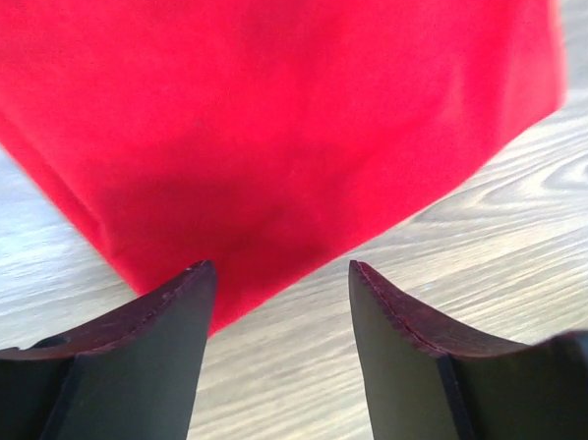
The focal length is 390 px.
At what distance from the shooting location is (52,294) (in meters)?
0.153

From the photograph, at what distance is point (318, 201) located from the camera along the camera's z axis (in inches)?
6.91

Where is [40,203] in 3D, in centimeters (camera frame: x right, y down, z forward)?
(-9.2, -0.6, 13.9)

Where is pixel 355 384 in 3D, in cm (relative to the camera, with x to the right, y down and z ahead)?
(3.9, 10.3, 23.9)

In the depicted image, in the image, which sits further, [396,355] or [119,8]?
[119,8]

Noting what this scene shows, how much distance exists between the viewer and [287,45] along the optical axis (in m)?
0.145

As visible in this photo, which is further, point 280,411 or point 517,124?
point 280,411

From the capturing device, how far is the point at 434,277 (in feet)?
0.741

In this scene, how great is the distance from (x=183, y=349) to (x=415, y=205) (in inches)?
5.34

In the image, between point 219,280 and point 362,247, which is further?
point 362,247

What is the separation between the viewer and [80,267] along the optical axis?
15.3cm

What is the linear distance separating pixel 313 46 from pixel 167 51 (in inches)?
2.12

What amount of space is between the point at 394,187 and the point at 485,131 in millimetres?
55

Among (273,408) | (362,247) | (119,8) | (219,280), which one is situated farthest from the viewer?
(273,408)

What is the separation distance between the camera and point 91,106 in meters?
0.132

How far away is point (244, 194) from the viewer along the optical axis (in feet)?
0.534

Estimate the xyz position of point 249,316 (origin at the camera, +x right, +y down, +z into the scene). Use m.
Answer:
(-0.022, 0.048, 0.190)

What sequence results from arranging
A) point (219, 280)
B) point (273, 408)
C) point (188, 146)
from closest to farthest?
point (188, 146) → point (219, 280) → point (273, 408)

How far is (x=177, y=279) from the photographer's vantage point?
0.392 feet

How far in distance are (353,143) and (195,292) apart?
95 mm

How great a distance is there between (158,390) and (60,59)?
0.108 m

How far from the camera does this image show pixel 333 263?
19.6cm
